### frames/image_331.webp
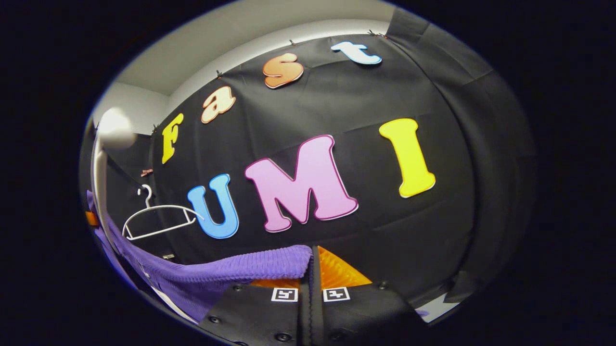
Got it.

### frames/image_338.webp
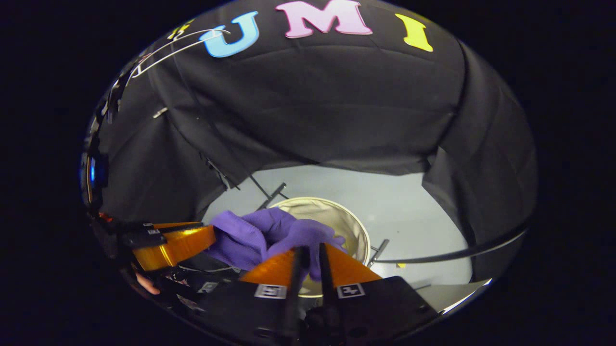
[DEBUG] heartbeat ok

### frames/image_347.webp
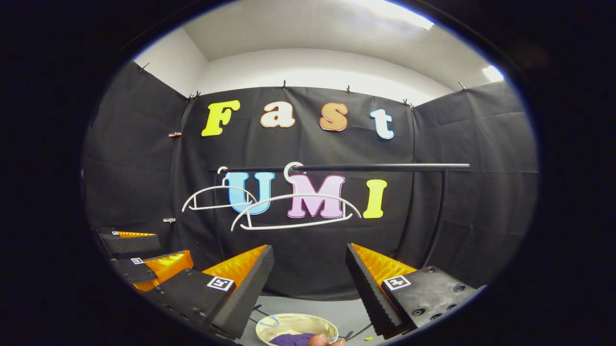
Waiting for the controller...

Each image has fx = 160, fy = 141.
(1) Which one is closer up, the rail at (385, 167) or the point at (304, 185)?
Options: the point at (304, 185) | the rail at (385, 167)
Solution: the rail at (385, 167)
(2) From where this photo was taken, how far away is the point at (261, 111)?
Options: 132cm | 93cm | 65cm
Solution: 93cm
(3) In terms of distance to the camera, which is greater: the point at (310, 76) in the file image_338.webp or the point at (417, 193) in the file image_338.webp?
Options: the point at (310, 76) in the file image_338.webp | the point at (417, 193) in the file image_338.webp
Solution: the point at (417, 193) in the file image_338.webp
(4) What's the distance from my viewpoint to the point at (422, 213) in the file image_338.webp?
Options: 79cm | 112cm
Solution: 79cm
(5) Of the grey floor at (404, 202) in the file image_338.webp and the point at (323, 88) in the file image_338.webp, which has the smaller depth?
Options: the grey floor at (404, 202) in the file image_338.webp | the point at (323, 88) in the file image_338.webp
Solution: the point at (323, 88) in the file image_338.webp
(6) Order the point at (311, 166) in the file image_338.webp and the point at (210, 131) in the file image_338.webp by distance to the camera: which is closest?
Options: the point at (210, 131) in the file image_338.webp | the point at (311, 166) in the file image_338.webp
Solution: the point at (210, 131) in the file image_338.webp
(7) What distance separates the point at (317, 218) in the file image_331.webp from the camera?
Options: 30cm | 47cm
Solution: 47cm
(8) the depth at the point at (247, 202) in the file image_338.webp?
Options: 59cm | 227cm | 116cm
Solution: 116cm
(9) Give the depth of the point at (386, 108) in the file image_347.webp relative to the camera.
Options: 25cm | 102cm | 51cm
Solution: 102cm
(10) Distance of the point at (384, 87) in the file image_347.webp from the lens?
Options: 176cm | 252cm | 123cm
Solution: 123cm
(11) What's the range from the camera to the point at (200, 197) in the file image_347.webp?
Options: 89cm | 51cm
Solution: 89cm
